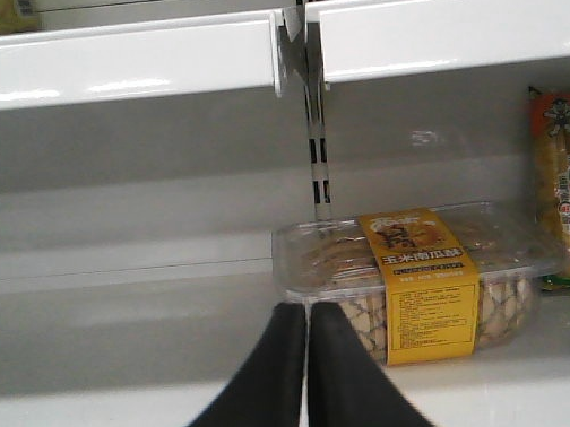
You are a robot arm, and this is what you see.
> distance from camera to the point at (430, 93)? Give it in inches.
23.1 in.
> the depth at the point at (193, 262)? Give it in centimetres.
68.2 cm.
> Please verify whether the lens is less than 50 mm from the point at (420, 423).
No.
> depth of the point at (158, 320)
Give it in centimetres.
60.3 cm.
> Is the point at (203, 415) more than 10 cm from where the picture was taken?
No.
